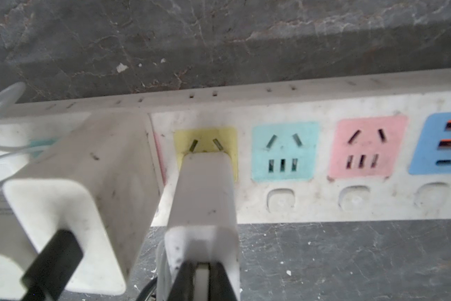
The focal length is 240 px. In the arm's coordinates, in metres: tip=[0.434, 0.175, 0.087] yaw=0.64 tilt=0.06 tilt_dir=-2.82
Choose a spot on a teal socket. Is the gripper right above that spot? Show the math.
Teal socket: at (283, 152)
Spot straight below the gripper: (206, 273)
Gap right in the image ~ 0.040 m
Gap up in the image ~ 0.027 m
Image right, in the arm's axes = (cos(yaw), sin(yaw)) = (cos(0.64), sin(0.64)) = (0.802, 0.597)
Image up, in the arm's axes = (-sin(yaw), cos(yaw)) = (-0.597, 0.802)
Move = gap right * image right + gap up * image up = 0.040 * (0.802, 0.597) + 0.027 * (-0.597, 0.802) = (0.016, 0.046) m
Goal = tip + move = (0.434, 0.175) + (0.016, 0.046) = (0.450, 0.221) m
Length of the move = sqrt(0.016**2 + 0.046**2) = 0.049 m
Lined up (within 0.02 m)? 0.049 >= 0.02, so no
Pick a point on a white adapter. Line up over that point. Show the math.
White adapter: at (204, 191)
Spot straight below the gripper: (206, 273)
Gap right in the image ~ -0.002 m
Gap up in the image ~ 0.026 m
Image right, in the arm's axes = (cos(yaw), sin(yaw)) = (cos(0.64), sin(0.64)) = (0.802, 0.597)
Image up, in the arm's axes = (-sin(yaw), cos(yaw)) = (-0.597, 0.802)
Move = gap right * image right + gap up * image up = -0.002 * (0.802, 0.597) + 0.026 * (-0.597, 0.802) = (-0.017, 0.020) m
Goal = tip + move = (0.434, 0.175) + (-0.017, 0.020) = (0.417, 0.195) m
Length of the move = sqrt((-0.017)**2 + 0.020**2) = 0.026 m
Lined up before moving (within 0.02 m)? 0.026 >= 0.02, so no
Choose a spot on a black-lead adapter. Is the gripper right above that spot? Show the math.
Black-lead adapter: at (84, 198)
Spot straight below the gripper: (206, 273)
Gap right in the image ~ -0.037 m
Gap up in the image ~ 0.040 m
Image right, in the arm's axes = (cos(yaw), sin(yaw)) = (cos(0.64), sin(0.64)) = (0.802, 0.597)
Image up, in the arm's axes = (-sin(yaw), cos(yaw)) = (-0.597, 0.802)
Move = gap right * image right + gap up * image up = -0.037 * (0.802, 0.597) + 0.040 * (-0.597, 0.802) = (-0.054, 0.010) m
Goal = tip + move = (0.434, 0.175) + (-0.054, 0.010) = (0.380, 0.185) m
Length of the move = sqrt((-0.054)**2 + 0.010**2) = 0.055 m
Lined up (within 0.02 m)? 0.055 >= 0.02, so no
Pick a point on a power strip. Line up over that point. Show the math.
Power strip: at (383, 200)
Spot straight below the gripper: (206, 273)
Gap right in the image ~ 0.101 m
Gap up in the image ~ -0.002 m
Image right, in the arm's axes = (cos(yaw), sin(yaw)) = (cos(0.64), sin(0.64)) = (0.802, 0.597)
Image up, in the arm's axes = (-sin(yaw), cos(yaw)) = (-0.597, 0.802)
Move = gap right * image right + gap up * image up = 0.101 * (0.802, 0.597) + (-0.002) * (-0.597, 0.802) = (0.082, 0.059) m
Goal = tip + move = (0.434, 0.175) + (0.082, 0.059) = (0.516, 0.234) m
Length of the move = sqrt(0.082**2 + 0.059**2) = 0.101 m
Lined up before moving (within 0.02 m)? 0.101 >= 0.02, so no
